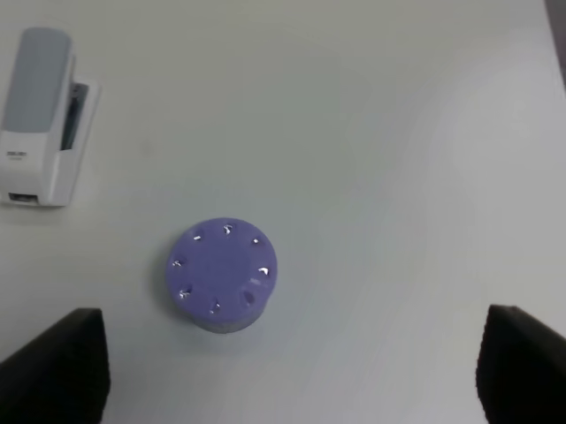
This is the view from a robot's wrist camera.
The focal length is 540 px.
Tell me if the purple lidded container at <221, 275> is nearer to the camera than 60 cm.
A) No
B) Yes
B)
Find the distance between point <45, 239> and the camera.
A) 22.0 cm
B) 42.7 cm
B)
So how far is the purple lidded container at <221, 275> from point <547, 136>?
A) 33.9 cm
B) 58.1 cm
A)
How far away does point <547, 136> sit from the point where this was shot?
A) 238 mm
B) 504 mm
B)
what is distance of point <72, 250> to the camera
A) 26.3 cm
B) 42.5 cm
B)
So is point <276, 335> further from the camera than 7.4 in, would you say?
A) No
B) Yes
B)
